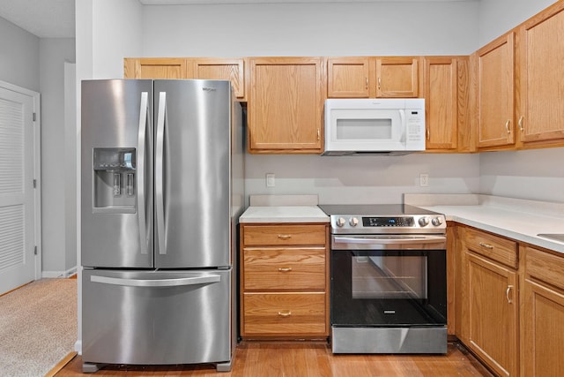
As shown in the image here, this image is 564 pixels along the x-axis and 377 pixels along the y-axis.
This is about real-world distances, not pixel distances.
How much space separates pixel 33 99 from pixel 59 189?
3.27 ft

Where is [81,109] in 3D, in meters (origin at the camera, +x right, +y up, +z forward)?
(-1.16, 0.46, 2.13)

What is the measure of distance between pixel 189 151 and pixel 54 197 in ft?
9.23

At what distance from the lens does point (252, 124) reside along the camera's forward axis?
2.83 m

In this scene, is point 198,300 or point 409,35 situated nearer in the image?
point 198,300

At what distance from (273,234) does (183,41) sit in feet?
6.29

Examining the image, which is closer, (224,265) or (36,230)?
(224,265)

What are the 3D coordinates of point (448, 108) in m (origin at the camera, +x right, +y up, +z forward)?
(1.28, 0.61, 2.82)

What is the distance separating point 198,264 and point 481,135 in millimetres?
2185

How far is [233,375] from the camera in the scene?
217 cm

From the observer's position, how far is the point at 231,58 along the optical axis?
282 cm

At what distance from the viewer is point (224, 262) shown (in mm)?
2184

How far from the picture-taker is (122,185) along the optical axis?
2189 millimetres

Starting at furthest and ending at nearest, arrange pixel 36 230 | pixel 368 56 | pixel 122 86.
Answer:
pixel 36 230, pixel 368 56, pixel 122 86

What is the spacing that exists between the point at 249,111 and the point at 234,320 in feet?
4.96

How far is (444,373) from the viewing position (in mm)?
2184

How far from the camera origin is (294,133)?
285cm

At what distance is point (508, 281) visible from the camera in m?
1.85

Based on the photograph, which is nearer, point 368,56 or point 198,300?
point 198,300

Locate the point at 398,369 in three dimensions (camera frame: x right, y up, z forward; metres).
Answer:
(0.71, -1.09, 2.22)

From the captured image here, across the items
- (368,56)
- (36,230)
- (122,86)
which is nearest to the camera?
(122,86)

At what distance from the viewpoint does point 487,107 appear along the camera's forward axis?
8.49 ft

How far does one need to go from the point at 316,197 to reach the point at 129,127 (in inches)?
64.2
